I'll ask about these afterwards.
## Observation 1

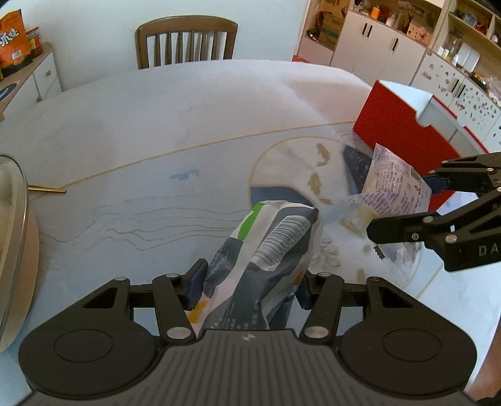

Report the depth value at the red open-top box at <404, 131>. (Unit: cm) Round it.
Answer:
Around 29 cm
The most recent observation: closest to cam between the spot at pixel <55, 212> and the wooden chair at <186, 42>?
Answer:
The spot at pixel <55, 212>
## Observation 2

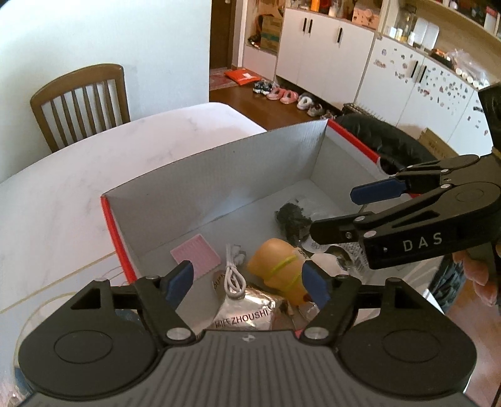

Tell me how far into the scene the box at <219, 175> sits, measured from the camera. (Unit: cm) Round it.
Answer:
Around 25 cm
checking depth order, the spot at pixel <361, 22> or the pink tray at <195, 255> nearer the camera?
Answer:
The pink tray at <195, 255>
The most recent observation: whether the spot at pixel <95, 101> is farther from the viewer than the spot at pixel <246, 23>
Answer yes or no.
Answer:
No
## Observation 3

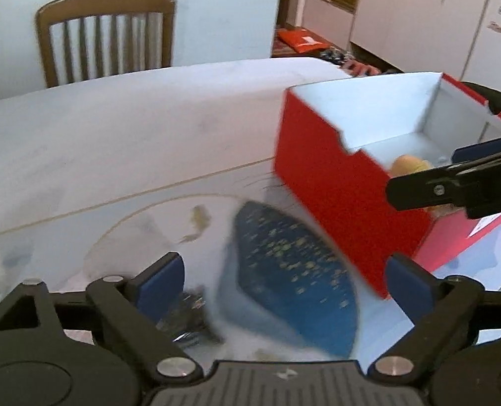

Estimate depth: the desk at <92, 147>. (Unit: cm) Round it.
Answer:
Around 45 cm
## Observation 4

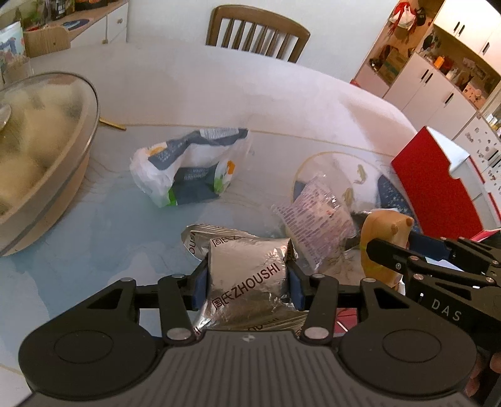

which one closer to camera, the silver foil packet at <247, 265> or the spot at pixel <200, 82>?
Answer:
The silver foil packet at <247, 265>
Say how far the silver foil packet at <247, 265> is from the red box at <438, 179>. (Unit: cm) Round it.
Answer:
Around 36 cm
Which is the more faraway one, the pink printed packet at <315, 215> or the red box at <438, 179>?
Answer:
The red box
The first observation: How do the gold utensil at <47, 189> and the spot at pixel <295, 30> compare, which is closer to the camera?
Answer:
The gold utensil at <47, 189>
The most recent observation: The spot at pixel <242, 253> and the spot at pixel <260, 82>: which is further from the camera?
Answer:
The spot at pixel <260, 82>
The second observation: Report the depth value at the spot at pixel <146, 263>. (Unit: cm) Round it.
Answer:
Around 25 cm
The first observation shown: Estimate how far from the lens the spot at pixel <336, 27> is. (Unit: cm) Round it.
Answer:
Around 194 cm
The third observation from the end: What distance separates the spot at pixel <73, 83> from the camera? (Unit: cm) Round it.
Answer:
Around 67 cm
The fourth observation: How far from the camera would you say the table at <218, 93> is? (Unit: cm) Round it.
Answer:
Around 35 cm
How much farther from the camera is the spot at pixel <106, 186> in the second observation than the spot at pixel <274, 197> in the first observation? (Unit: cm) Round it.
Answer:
6 cm
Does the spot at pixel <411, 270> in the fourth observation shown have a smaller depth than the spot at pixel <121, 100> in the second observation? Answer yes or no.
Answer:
Yes
